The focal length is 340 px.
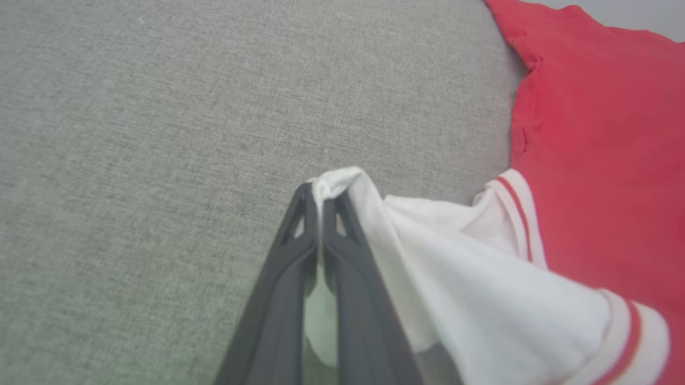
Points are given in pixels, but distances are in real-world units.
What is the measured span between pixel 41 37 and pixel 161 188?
121mm

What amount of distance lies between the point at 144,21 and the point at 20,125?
88 mm

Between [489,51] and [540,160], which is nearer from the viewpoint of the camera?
[540,160]

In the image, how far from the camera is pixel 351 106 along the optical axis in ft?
0.569

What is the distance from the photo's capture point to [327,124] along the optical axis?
6.43 inches

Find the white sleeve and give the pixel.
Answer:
(480, 290)

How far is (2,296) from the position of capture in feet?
0.336

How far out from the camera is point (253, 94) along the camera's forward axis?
0.164 metres

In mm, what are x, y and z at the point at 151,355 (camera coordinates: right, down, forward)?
(-59, 51, 105)

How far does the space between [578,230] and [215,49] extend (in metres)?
0.197

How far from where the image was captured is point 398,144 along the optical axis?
16.5 cm

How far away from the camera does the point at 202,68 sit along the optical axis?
16.8 centimetres

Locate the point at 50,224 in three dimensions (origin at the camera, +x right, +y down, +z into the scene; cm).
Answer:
(-10.4, 1.2, 11.5)

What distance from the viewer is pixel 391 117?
175 millimetres

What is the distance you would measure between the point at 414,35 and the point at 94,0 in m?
0.202

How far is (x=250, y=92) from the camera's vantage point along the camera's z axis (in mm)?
164

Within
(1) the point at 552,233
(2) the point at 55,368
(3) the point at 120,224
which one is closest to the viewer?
(2) the point at 55,368

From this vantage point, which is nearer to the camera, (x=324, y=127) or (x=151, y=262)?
(x=151, y=262)
